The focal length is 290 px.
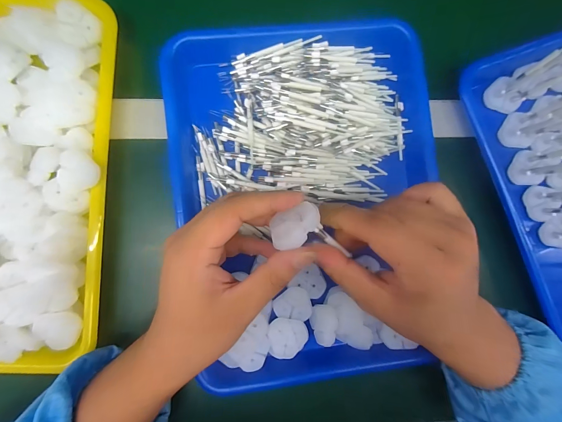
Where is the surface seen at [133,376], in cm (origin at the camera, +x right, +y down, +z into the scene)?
(-10.1, 11.4, 20.2)

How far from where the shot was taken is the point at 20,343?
0.795 ft

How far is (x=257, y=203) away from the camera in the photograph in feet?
0.62

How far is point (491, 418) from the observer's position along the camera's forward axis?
0.744 ft

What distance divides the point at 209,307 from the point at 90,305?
14.4 cm

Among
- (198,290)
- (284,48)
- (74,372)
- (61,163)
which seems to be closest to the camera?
(198,290)

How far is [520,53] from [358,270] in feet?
0.98

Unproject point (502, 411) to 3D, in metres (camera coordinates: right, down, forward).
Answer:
(0.168, 0.152, 0.222)

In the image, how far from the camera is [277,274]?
0.602 feet

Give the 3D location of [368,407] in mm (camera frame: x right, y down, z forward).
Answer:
(92, 206, 308)

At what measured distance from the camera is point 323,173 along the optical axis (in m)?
0.28

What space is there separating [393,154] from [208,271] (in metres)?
0.22

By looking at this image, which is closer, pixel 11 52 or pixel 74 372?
pixel 74 372

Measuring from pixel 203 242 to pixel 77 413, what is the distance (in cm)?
15.8

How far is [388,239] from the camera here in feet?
0.57

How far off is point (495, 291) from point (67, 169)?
447 mm

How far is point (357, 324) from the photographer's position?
273 millimetres

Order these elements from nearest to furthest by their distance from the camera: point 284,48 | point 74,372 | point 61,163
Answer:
point 74,372 < point 61,163 < point 284,48

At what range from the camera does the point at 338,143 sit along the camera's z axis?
0.884ft

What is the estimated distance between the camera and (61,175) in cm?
25.6

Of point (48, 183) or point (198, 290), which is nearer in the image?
point (198, 290)

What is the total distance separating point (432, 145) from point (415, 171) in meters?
0.03

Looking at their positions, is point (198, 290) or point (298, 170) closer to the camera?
point (198, 290)
